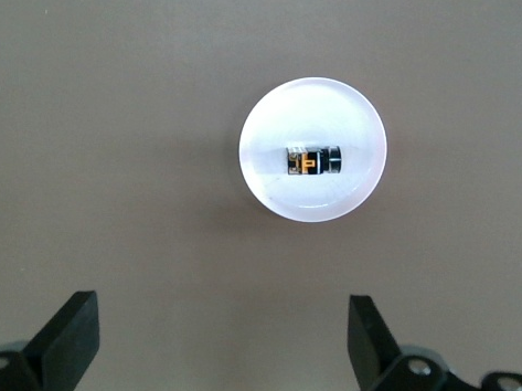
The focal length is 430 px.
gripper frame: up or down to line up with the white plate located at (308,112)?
Up
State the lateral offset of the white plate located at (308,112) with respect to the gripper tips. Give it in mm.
Right: 82 millimetres
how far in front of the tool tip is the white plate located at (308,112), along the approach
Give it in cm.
Approx. 39.0 centimetres
